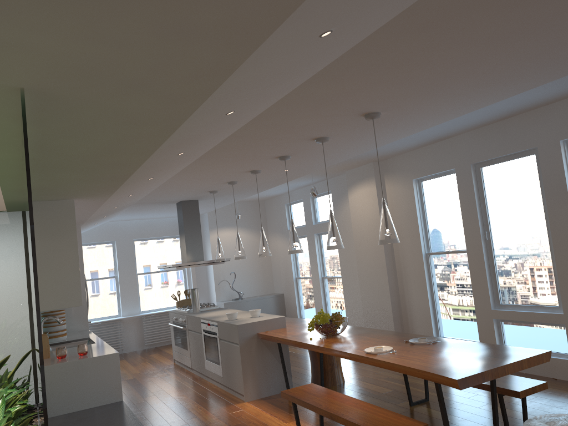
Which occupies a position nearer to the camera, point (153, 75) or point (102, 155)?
point (153, 75)

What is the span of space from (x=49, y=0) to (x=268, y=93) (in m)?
1.55

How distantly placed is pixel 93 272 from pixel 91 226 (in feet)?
4.82

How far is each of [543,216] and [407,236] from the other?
1.96 meters

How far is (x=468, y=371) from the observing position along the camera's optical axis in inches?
120

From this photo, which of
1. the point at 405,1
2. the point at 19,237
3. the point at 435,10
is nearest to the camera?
the point at 405,1

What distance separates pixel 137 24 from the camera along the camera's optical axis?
144 centimetres

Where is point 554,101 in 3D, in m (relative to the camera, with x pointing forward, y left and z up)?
(4.74, -2.60, 1.07)

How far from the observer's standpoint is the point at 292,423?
451 cm

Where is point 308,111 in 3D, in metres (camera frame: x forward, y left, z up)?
(3.47, -0.17, 0.71)

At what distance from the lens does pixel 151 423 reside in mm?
4966

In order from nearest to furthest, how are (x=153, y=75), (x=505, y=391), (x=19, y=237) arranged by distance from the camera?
1. (x=153, y=75)
2. (x=505, y=391)
3. (x=19, y=237)

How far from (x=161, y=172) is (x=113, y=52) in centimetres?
290

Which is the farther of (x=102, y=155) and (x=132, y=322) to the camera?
(x=132, y=322)

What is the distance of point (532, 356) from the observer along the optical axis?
3.22 meters

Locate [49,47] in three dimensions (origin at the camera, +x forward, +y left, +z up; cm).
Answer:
(152, 72, 51)

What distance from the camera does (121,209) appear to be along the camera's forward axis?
737 cm

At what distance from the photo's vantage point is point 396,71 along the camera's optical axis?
2.86m

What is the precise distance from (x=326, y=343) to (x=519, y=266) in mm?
2409

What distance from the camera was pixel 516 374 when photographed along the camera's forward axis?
524 centimetres

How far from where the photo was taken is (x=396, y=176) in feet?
22.4

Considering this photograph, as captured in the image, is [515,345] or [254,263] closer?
[515,345]

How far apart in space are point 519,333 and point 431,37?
4.09m
